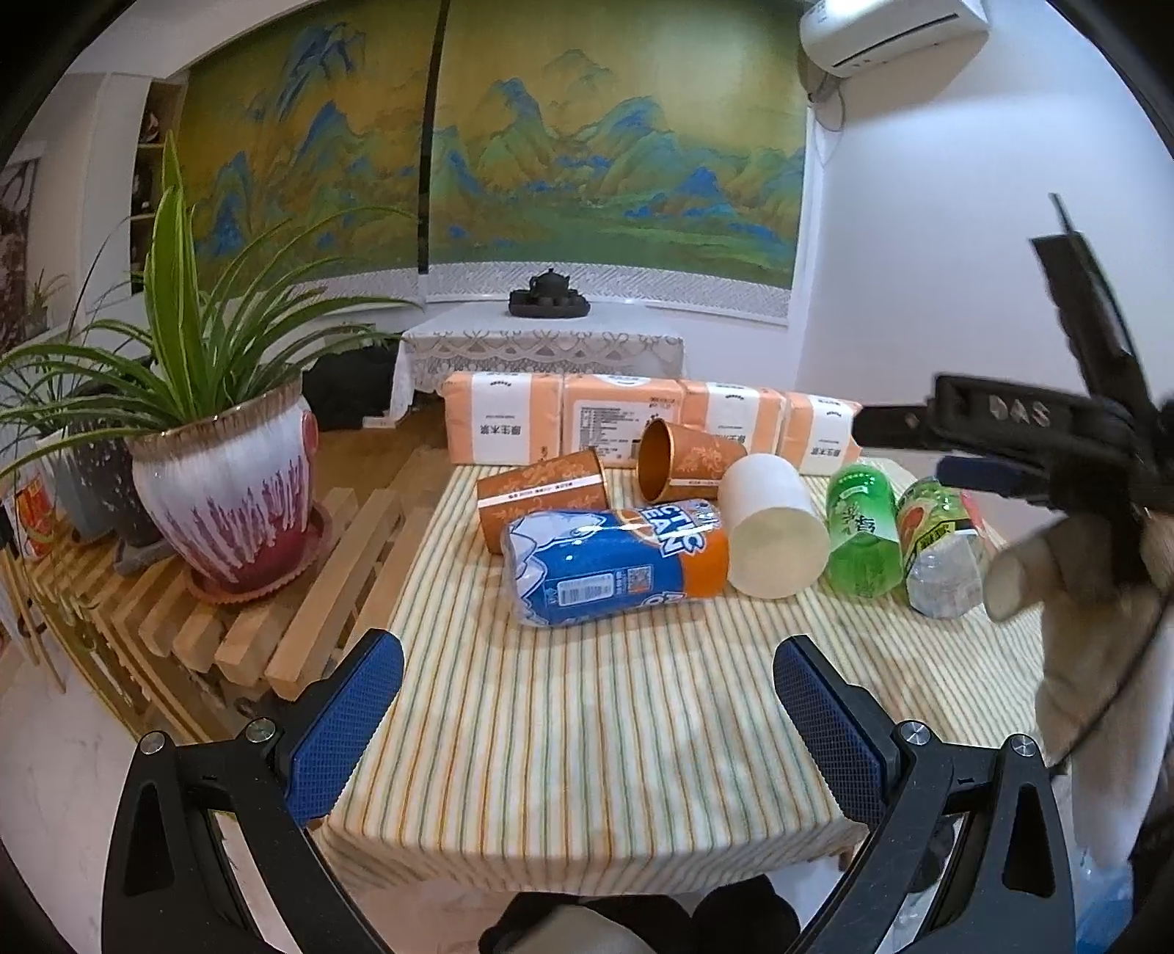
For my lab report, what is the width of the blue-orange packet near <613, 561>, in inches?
about 2.3 inches
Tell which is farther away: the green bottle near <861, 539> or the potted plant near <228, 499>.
the green bottle
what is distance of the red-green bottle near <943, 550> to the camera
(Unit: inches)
about 9.9 inches
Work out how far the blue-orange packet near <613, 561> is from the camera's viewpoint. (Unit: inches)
about 9.5 inches
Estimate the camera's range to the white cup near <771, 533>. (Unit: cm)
about 27.1 centimetres
